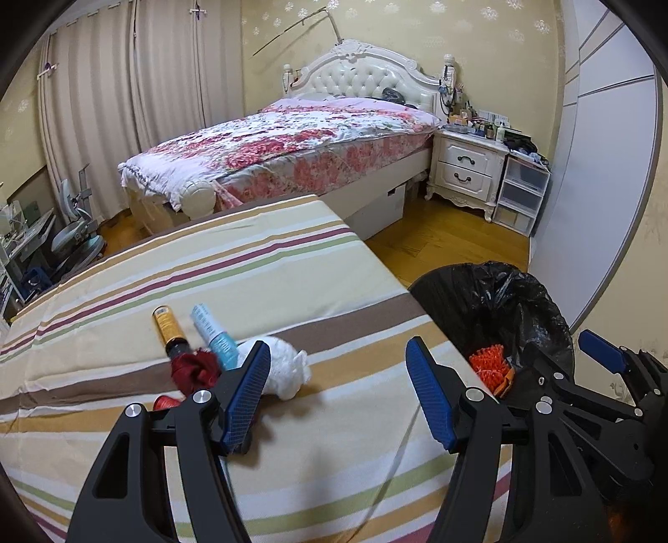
What distance is the spot at x=391, y=87 from the camera at in metres? -> 1.689 metres.
does the camera sit more than 0.36 metres from the white wad at x=288, y=370 -> No.
How much depth separates the table at x=251, y=267 from the spot at x=252, y=166 in metres? -> 0.375 metres.
Check whether the spot at x=356, y=72 lies at a greater depth than the spot at x=342, y=261. -> Yes.
